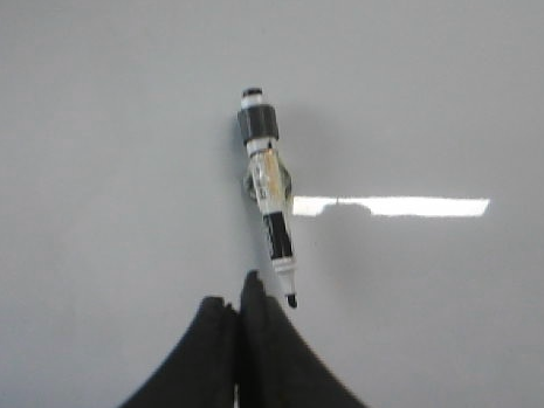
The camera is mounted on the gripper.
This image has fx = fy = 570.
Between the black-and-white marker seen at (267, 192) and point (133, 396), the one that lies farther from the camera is the black-and-white marker seen at (267, 192).
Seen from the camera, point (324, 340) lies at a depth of 36.5 cm.
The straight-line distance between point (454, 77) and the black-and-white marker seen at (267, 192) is 14.6 cm.
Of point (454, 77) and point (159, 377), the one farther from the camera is point (454, 77).
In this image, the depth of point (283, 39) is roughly 37.8 cm.
